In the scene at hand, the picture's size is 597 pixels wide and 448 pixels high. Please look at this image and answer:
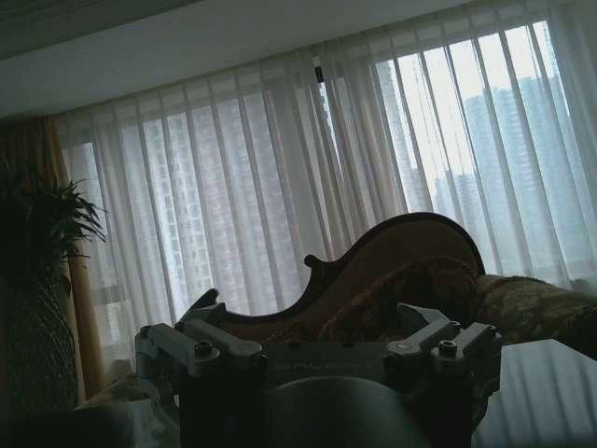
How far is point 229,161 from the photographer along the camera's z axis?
2508 mm

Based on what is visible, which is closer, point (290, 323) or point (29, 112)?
point (290, 323)

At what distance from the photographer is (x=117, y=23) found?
169.6 centimetres

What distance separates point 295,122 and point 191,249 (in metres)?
1.120

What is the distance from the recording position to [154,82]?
2.378m

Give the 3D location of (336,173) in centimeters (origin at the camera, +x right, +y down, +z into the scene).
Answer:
(27.3, -35.3, 242.0)

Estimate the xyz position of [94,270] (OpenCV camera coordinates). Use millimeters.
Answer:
(-1451, 318, 2621)

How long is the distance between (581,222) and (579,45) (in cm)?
109.5

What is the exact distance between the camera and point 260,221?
96.99 inches

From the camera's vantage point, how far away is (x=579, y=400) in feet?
1.238

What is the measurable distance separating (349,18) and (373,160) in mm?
849

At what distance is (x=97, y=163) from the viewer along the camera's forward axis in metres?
2.647

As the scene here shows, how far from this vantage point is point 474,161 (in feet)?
7.577

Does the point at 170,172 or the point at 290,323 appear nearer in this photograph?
the point at 290,323

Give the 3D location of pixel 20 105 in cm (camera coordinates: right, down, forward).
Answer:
(-172.9, -76.3, 226.9)

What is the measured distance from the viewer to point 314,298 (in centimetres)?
181.0

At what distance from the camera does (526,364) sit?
1.604ft

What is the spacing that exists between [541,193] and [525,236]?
0.284 metres

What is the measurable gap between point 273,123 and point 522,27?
5.592ft

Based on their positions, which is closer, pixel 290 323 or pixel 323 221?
pixel 290 323

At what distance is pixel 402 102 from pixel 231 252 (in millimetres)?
1513
